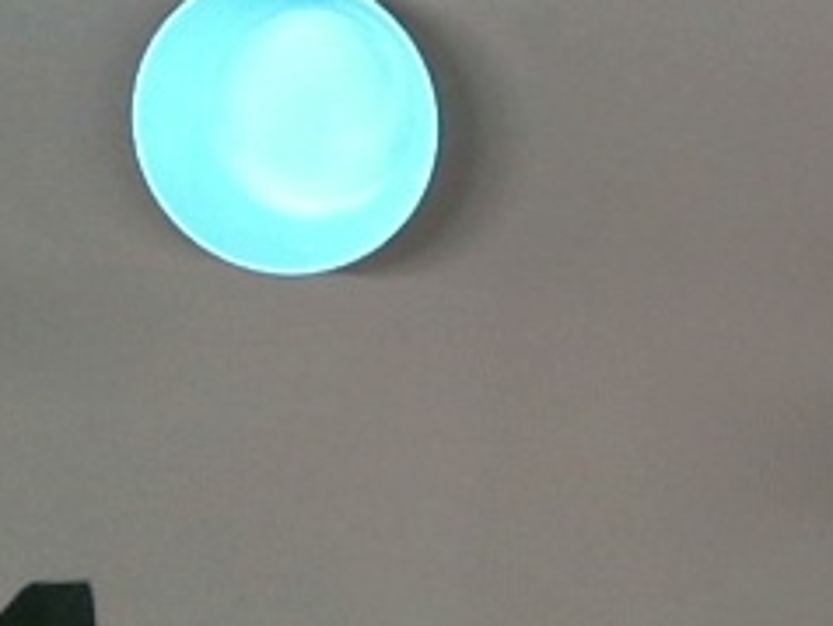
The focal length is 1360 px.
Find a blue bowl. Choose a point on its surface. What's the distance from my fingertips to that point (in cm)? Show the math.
Where the fingertips would meet: pixel (504, 624), depth ≈ 16.4 cm
Blue bowl: pixel (285, 99), depth ≈ 55.9 cm
Ahead = object depth - fingertip depth = 55.9 - 16.4 = 39.5 cm
Right of the fingertips ≈ -11.6 cm
Down from the fingertips ≈ -7.3 cm
Straight-line distance = √(ahead² + right² + down²) = √(39.5² + (-11.6)² + (-7.3)²) = 41.8 cm
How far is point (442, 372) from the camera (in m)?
0.580
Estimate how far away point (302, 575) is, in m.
0.597
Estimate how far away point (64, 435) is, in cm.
59.4
